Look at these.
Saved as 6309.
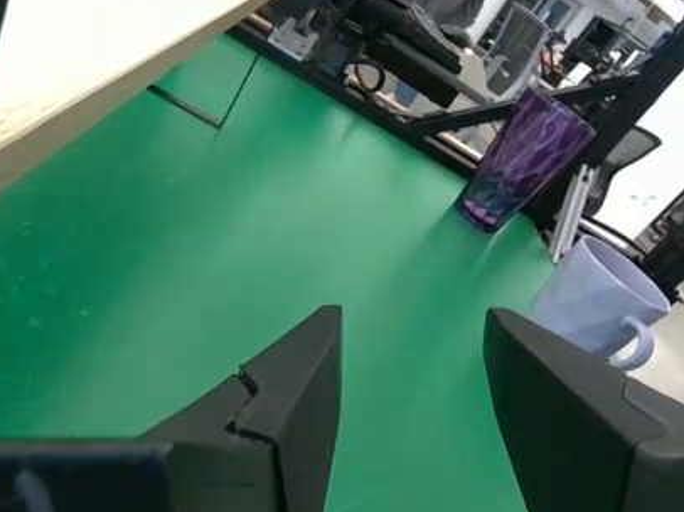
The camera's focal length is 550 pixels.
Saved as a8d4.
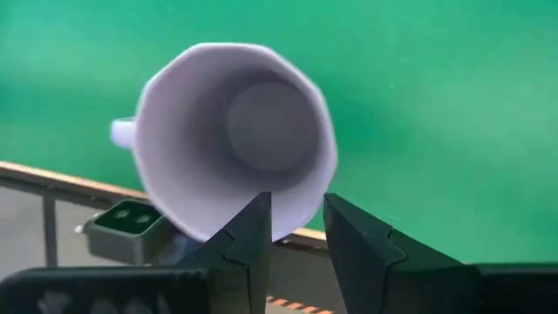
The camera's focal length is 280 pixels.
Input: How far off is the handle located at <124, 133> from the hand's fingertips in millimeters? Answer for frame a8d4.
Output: About 98 mm.
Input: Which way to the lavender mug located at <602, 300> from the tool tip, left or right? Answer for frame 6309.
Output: Right.
